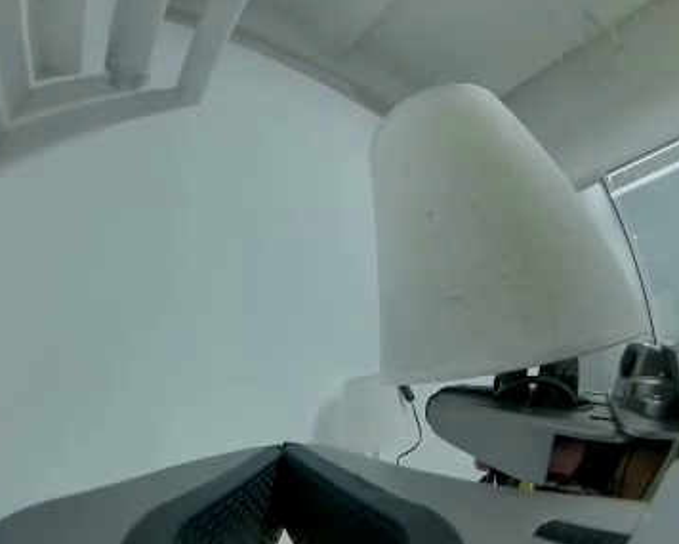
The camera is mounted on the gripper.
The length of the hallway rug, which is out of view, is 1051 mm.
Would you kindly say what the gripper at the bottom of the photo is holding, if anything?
Nothing
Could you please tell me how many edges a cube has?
A cube has twelve edges.
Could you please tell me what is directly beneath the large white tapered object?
A grey, rounded-edge surface
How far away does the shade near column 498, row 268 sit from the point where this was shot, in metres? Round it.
0.12
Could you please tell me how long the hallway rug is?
The hallway rug is 1051 mm long.
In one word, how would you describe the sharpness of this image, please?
Blurry
